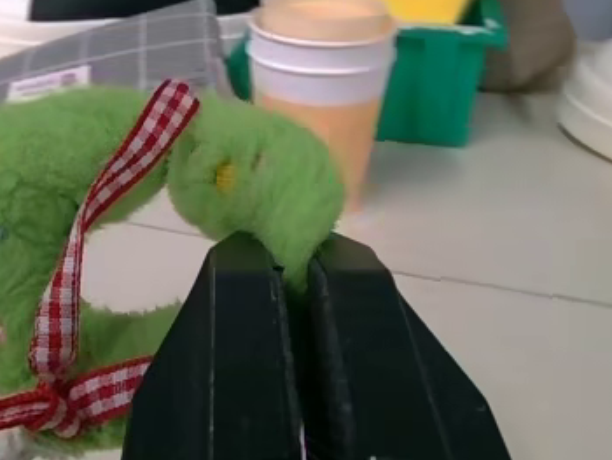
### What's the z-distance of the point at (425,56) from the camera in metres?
0.428

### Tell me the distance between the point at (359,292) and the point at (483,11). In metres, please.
0.419

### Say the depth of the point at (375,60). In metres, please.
0.334

